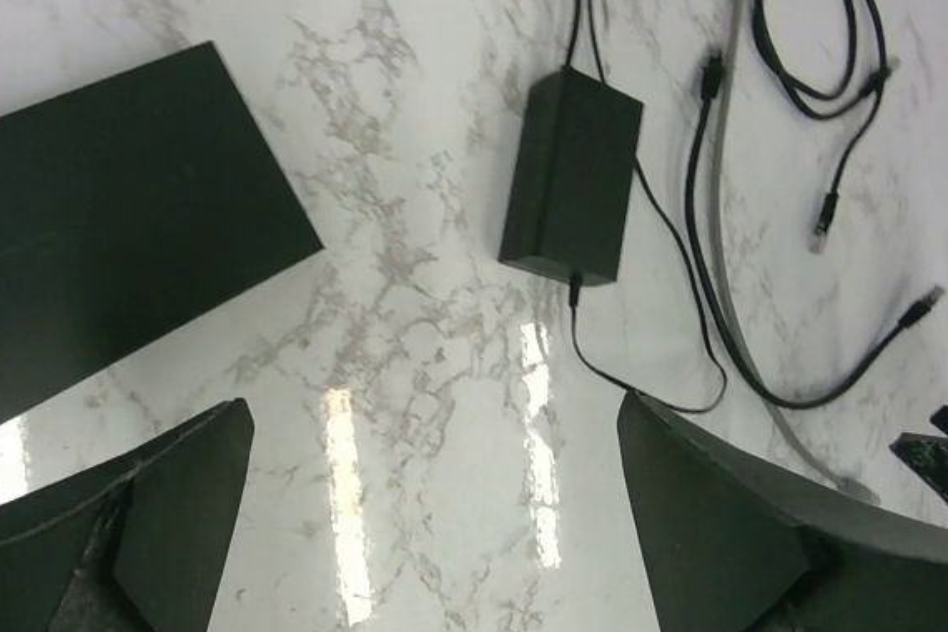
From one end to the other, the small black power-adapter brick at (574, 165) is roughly 10.8 centimetres.
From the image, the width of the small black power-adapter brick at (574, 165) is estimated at 6.3 centimetres.
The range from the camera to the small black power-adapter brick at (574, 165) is 34.2 centimetres.
